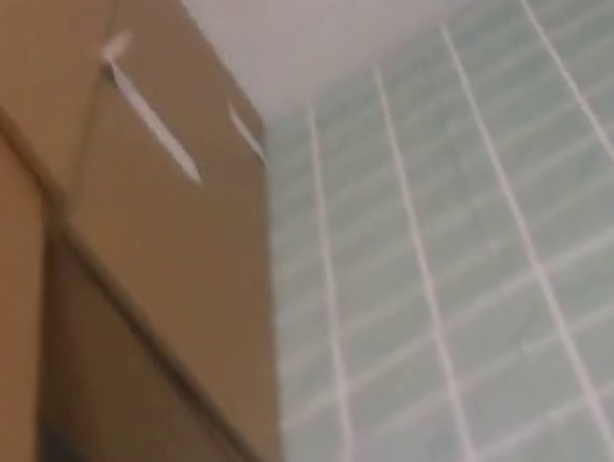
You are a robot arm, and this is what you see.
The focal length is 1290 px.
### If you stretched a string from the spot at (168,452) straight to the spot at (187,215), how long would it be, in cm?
11.7 centimetres

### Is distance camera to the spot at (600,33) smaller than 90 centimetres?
yep

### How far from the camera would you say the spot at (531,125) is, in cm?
61.4 centimetres

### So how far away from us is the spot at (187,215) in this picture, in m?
0.571 metres

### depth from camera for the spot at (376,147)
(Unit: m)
0.695 metres

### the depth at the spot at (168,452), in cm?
49.5 centimetres

